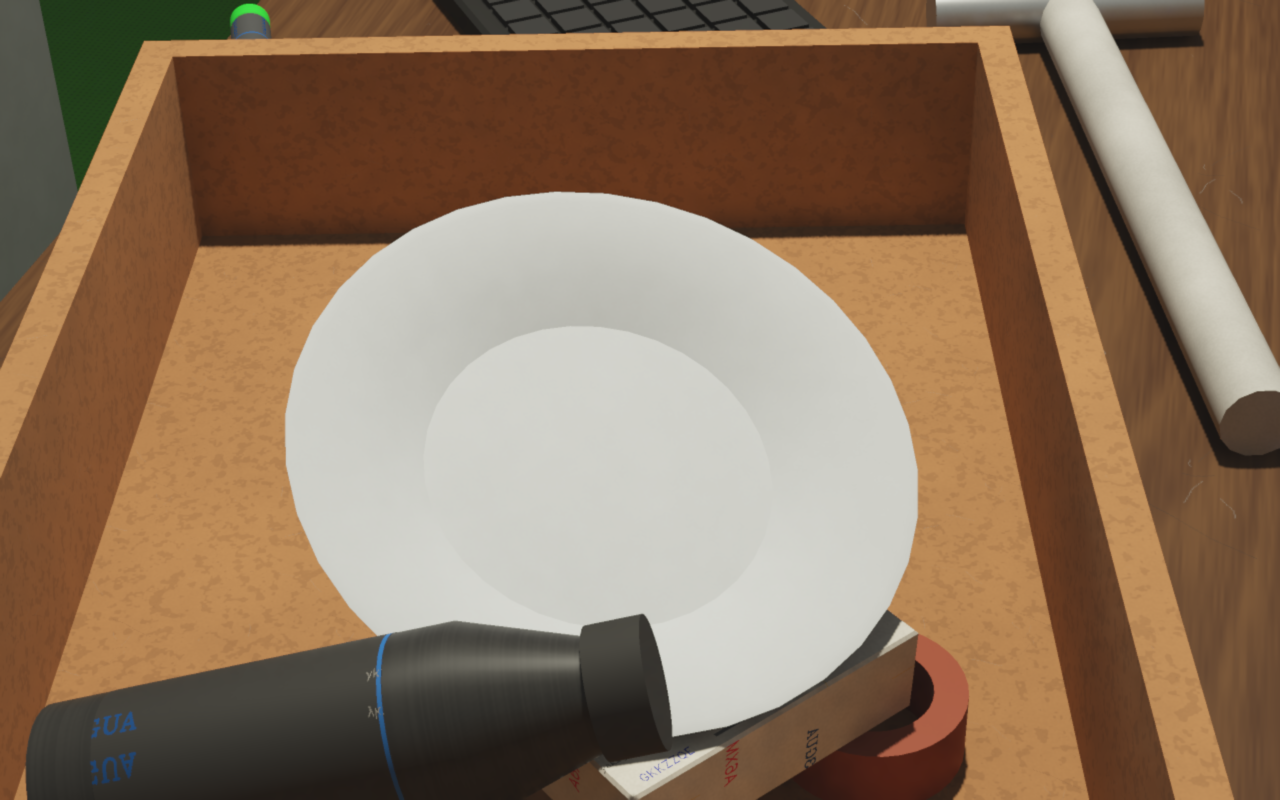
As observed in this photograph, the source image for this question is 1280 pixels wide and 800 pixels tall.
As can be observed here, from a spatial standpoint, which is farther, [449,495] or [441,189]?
[441,189]

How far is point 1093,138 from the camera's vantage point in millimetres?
804

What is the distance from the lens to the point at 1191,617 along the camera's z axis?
0.609 m

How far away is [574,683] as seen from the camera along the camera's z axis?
457 mm

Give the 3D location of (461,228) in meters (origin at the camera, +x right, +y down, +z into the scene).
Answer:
(-0.047, -0.045, 0.570)

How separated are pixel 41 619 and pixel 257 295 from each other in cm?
19.5

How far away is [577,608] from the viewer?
527mm

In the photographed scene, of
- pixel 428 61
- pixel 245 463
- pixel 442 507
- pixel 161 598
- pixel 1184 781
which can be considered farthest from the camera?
pixel 428 61

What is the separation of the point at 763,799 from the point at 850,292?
9.46 inches

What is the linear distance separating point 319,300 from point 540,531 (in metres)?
0.237

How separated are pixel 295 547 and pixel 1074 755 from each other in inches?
9.18

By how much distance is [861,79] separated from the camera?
29.35 inches

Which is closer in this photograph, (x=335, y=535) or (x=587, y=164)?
(x=335, y=535)

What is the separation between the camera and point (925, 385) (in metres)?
0.698

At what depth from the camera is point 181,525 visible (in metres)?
0.649

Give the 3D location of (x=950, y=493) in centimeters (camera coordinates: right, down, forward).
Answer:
(9.4, 2.8, 65.2)

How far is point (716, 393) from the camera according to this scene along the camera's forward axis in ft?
1.871
